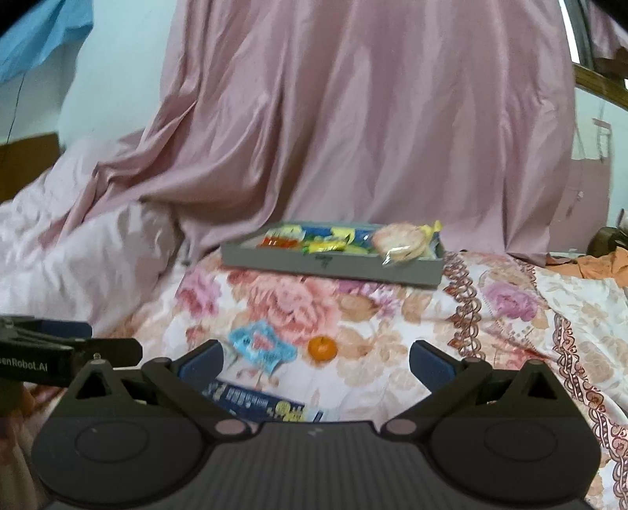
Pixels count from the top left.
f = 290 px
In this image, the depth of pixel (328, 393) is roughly 0.312 m.
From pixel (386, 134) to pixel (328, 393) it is 0.536 m.
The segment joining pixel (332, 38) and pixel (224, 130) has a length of 0.344 m.
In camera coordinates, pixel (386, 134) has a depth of 0.579 m.
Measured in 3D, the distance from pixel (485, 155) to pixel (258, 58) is 0.589 m.
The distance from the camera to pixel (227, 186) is 0.529 m.
